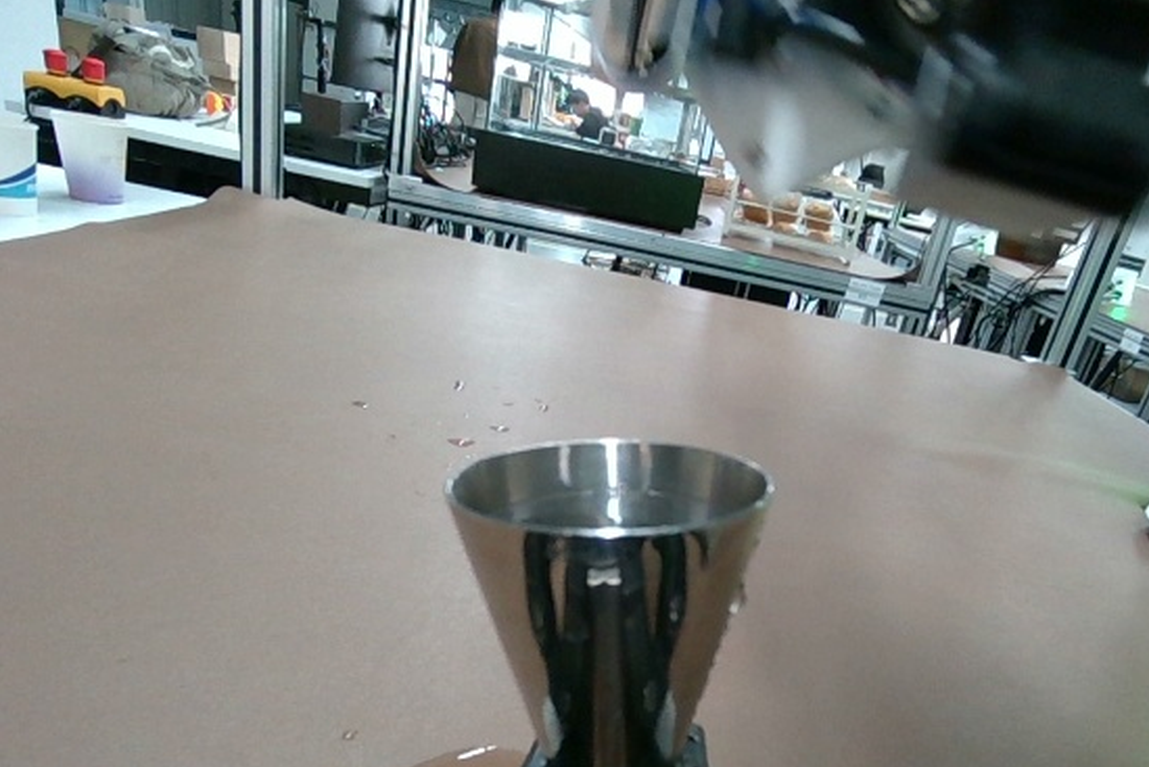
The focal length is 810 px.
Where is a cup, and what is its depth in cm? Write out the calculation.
Location: (90, 141)
Edges: (88, 115), (88, 201)
Size in pixels = 201 - 115 = 86 px
Real size ~ 9.4 cm
Distance from the camera = focal length * real size / size in pixels = 810 * 9.4 / 86 = 88.5 cm
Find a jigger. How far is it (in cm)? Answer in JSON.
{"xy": [606, 546], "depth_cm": 9.5}
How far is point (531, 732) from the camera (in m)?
0.286
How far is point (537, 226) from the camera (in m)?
1.657
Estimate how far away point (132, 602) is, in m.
0.303
